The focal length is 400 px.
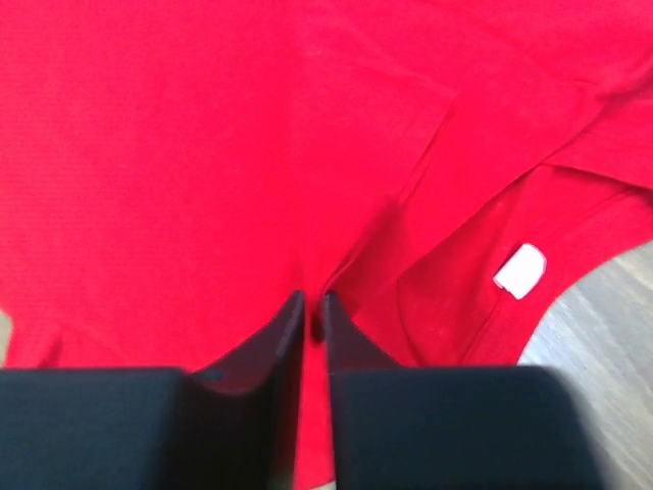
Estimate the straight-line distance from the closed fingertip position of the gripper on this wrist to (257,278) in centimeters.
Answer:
10.2

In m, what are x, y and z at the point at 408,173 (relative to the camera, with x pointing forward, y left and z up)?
(0.216, -0.043, 0.040)

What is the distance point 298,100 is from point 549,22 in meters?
0.142

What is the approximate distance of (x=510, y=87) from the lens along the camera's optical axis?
0.216m

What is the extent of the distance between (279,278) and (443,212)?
102 mm

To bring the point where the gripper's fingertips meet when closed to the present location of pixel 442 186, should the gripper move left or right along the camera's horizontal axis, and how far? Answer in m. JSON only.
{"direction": "right", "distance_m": 0.069}

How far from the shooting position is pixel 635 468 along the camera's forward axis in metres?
0.208

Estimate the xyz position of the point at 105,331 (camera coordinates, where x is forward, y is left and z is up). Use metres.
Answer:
(0.262, 0.147, -0.055)

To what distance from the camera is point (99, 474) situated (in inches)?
1.16

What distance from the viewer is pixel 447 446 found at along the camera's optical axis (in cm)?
3.0

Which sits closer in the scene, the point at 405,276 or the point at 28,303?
the point at 405,276

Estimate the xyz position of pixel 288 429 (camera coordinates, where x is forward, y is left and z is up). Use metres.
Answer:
(0.105, 0.011, -0.048)

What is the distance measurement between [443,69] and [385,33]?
0.040 meters

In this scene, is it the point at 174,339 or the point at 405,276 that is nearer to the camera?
the point at 405,276

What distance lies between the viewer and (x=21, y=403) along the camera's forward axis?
0.033m

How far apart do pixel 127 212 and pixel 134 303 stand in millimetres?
59

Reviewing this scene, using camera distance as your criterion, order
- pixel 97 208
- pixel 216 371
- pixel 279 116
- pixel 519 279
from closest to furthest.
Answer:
pixel 216 371 → pixel 519 279 → pixel 279 116 → pixel 97 208

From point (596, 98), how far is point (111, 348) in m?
0.321

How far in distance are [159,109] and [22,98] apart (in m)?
0.105

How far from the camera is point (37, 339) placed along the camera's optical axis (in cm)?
26.8

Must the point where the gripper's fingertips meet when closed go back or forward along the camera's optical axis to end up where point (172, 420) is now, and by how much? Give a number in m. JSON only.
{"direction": "back", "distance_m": 0.108}

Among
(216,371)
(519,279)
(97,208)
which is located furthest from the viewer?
(97,208)

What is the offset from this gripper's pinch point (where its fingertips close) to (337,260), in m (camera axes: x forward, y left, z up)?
(0.053, -0.010, 0.013)

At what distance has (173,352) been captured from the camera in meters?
0.253

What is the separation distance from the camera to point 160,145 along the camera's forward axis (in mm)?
258

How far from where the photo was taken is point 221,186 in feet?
0.819

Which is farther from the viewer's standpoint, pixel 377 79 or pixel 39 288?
pixel 39 288
